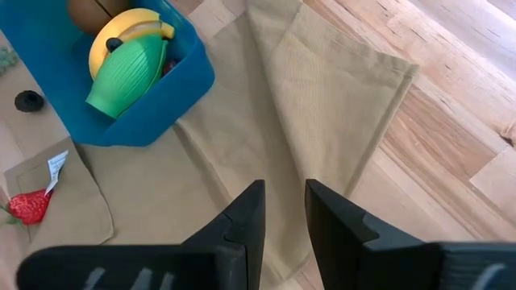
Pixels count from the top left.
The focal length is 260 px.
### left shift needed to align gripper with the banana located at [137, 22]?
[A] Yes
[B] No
A

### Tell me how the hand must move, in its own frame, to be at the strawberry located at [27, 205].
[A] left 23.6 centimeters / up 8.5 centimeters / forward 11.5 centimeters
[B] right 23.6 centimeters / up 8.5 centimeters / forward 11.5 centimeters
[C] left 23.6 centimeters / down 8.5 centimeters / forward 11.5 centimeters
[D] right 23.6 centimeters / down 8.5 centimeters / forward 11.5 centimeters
C

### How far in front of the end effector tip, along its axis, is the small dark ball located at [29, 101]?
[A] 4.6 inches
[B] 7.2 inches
B

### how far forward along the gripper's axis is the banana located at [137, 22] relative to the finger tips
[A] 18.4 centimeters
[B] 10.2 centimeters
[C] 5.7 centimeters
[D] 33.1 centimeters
A

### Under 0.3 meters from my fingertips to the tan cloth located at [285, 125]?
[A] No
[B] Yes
B

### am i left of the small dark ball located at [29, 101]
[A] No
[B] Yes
A

